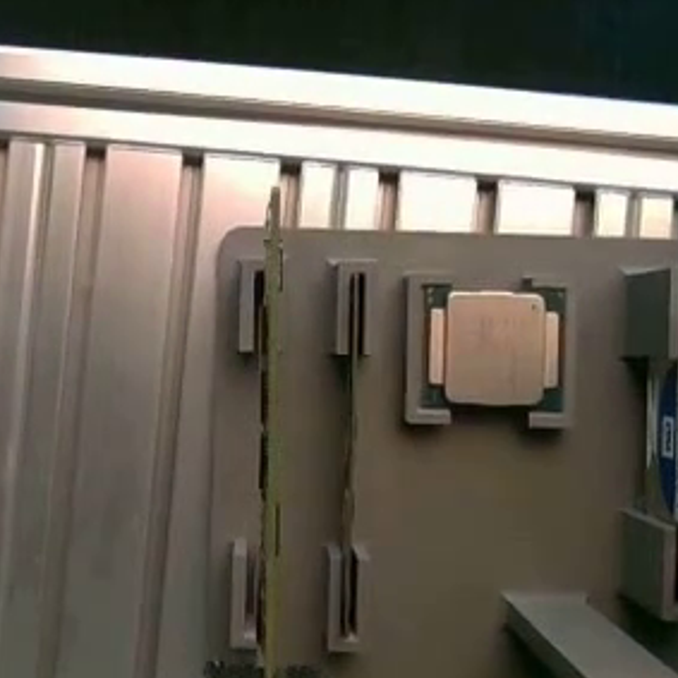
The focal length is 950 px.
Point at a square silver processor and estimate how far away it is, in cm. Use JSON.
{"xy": [494, 329], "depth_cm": 36.0}
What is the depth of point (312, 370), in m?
0.375
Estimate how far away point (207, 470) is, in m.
0.380
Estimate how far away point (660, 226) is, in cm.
38.1
